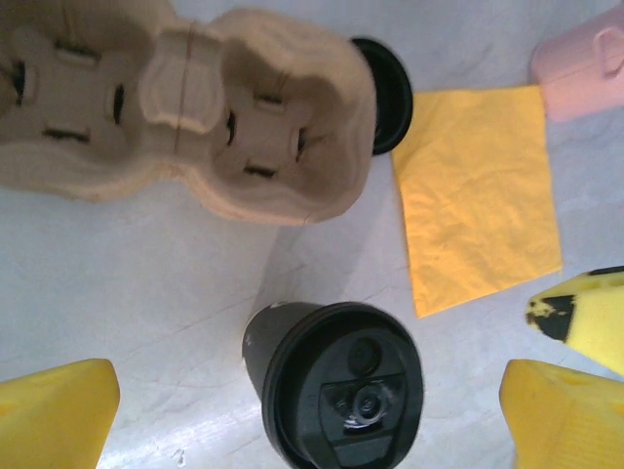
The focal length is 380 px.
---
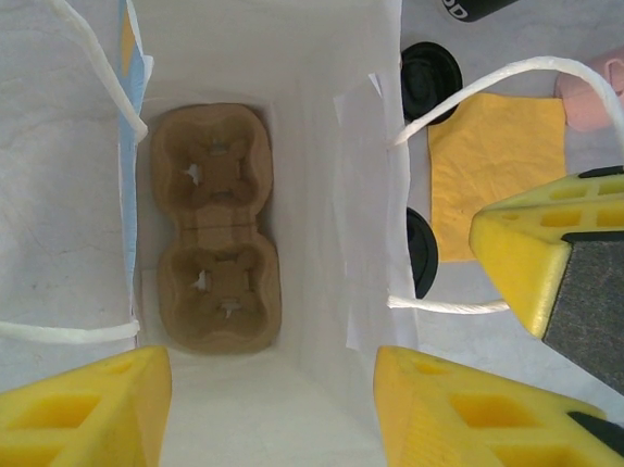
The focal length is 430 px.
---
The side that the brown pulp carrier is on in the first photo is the left.
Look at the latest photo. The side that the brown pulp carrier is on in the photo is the left.
